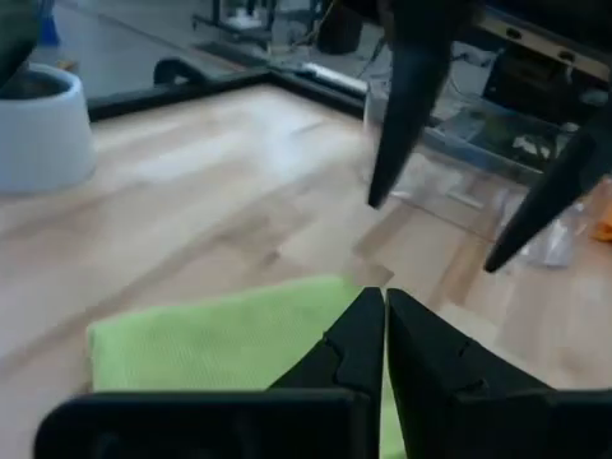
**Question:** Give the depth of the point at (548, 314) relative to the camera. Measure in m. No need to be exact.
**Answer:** 0.31 m or so.

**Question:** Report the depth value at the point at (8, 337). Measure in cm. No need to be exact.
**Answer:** 24 cm from the camera.

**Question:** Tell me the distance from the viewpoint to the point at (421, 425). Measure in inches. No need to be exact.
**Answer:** Maybe 3 in.

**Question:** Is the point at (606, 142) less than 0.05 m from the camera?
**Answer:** No

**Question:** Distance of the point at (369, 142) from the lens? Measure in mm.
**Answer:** Close to 444 mm.

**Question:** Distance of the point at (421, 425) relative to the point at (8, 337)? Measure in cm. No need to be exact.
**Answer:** approx 25 cm

